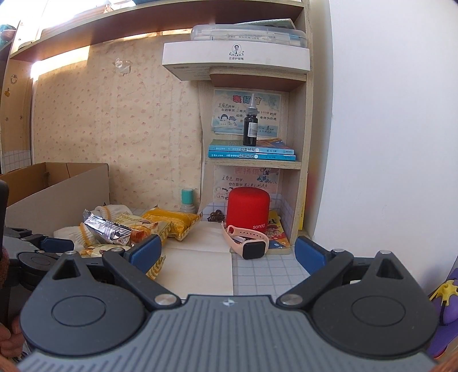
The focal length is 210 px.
Q: Is the red speaker wider than a width of 0.14 m? Answer yes or no.
A: No.
Q: To bring the red speaker over to the dark bottle, does the robot need to move it down or up in the image?
A: Up.
Q: To bring the dark bottle over to the pink smartwatch, does the robot need to move it down or up in the image?
A: Down.
